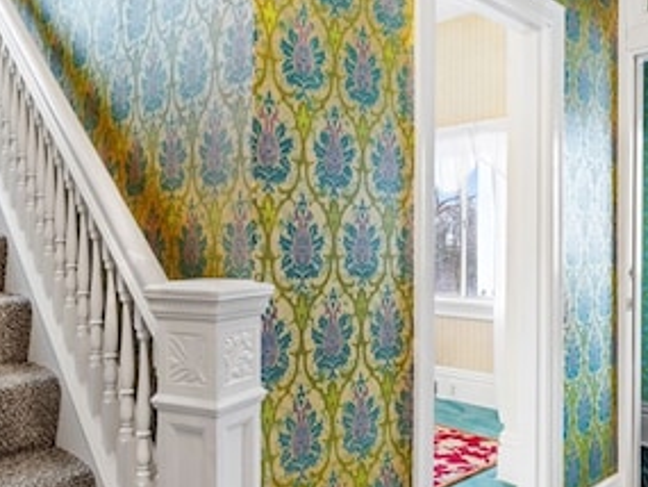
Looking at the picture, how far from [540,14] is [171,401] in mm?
1971

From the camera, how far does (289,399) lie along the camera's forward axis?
5.16 ft

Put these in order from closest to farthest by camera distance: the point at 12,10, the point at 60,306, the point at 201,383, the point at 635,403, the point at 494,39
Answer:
the point at 201,383
the point at 60,306
the point at 12,10
the point at 635,403
the point at 494,39

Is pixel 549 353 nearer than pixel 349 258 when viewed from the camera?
No

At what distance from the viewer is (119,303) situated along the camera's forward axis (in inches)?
69.4

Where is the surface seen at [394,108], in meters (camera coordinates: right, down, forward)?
(0.20, -0.38, 1.85)

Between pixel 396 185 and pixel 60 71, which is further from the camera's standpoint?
pixel 60 71

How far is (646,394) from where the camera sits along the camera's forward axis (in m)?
3.95

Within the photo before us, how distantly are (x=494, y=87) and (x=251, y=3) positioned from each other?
3.44 meters

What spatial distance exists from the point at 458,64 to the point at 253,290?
3.93 meters

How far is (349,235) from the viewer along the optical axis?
1715 millimetres

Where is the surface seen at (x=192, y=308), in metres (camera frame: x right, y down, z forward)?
(-0.26, 0.13, 1.31)

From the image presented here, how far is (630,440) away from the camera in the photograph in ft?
9.60

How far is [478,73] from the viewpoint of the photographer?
4.71m

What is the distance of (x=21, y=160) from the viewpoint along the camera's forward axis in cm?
228

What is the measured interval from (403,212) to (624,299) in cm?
159

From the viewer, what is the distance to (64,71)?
7.47ft

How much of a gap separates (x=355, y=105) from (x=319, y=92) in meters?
0.14

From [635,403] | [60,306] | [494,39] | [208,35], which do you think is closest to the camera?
[208,35]

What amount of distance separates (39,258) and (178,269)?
73 centimetres

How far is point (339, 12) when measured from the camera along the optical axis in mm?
1696

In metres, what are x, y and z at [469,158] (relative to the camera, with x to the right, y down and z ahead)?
(1.07, -0.62, 4.77)

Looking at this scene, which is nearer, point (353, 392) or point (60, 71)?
point (353, 392)
